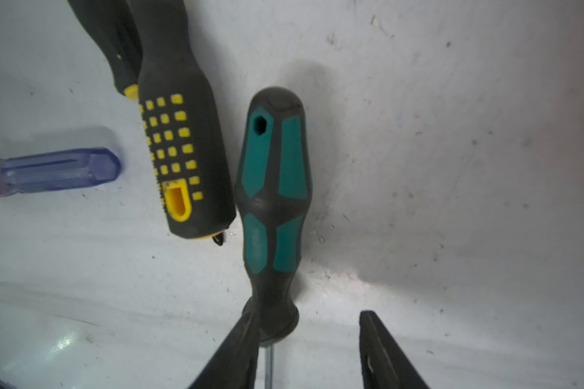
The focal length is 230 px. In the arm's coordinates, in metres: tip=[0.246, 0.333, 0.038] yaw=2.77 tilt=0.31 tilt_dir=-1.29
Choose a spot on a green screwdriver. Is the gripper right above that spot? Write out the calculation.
Green screwdriver: at (273, 187)
Where the gripper would land: (319, 291)
Error right in the picture: about -0.012 m
Error up in the picture: about 0.055 m
Picture right, in the arm's axes = (cos(yaw), sin(yaw)) = (cos(2.77), sin(2.77)) = (-0.932, 0.363)
Picture up, in the arm's axes = (-sin(yaw), cos(yaw)) = (-0.363, -0.932)
Move = error right * picture right + error up * picture up = -0.012 * (-0.932, 0.363) + 0.055 * (-0.363, -0.932) = (-0.009, -0.056) m
Goal = tip + move = (0.246, 0.333) + (-0.009, -0.056) = (0.237, 0.277) m
Distance to move = sqrt((-0.009)^2 + (-0.056)^2) = 0.057 m
Lined up (within 0.02 m)? 0.057 >= 0.02, so no
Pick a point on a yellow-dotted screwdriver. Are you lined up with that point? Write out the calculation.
Yellow-dotted screwdriver: at (182, 158)
Where the gripper would land: (319, 291)
Error right in the picture: about -0.048 m
Error up in the picture: about 0.063 m
Picture right, in the arm's axes = (cos(yaw), sin(yaw)) = (cos(2.77), sin(2.77)) = (-0.932, 0.363)
Picture up, in the arm's axes = (-sin(yaw), cos(yaw)) = (-0.363, -0.932)
Move = error right * picture right + error up * picture up = -0.048 * (-0.932, 0.363) + 0.063 * (-0.363, -0.932) = (0.022, -0.076) m
Goal = tip + move = (0.246, 0.333) + (0.022, -0.076) = (0.268, 0.257) m
Distance to move = sqrt(0.022^2 + (-0.076)^2) = 0.079 m
Lined up (within 0.02 m)? 0.079 >= 0.02, so no
